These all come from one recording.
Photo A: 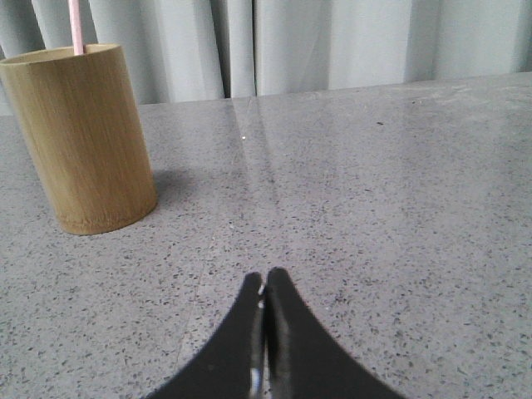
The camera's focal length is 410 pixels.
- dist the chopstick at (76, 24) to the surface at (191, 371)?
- about 310 millimetres
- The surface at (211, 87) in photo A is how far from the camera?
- about 662 millimetres
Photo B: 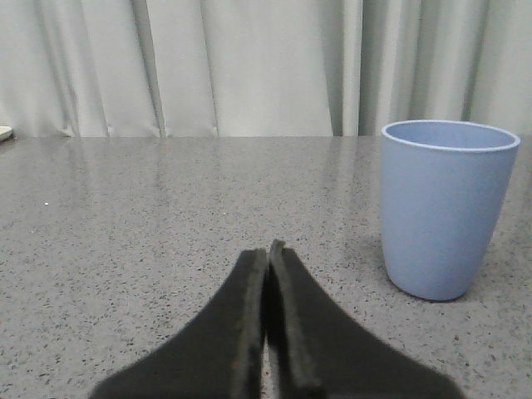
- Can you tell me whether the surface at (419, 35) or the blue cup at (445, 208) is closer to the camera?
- the blue cup at (445, 208)
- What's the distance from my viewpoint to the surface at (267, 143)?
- about 644 millimetres
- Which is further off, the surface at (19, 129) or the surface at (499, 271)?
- the surface at (19, 129)
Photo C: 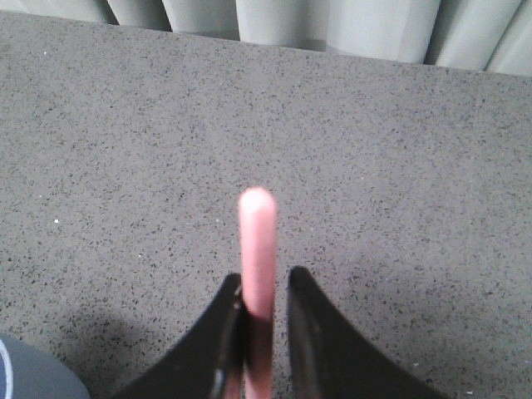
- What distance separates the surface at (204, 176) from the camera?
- about 347 millimetres
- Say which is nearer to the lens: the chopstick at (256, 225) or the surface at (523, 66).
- the chopstick at (256, 225)
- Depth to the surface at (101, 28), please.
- about 461 millimetres
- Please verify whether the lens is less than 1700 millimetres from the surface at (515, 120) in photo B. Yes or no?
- yes
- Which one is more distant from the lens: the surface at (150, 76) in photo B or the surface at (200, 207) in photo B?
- the surface at (150, 76) in photo B
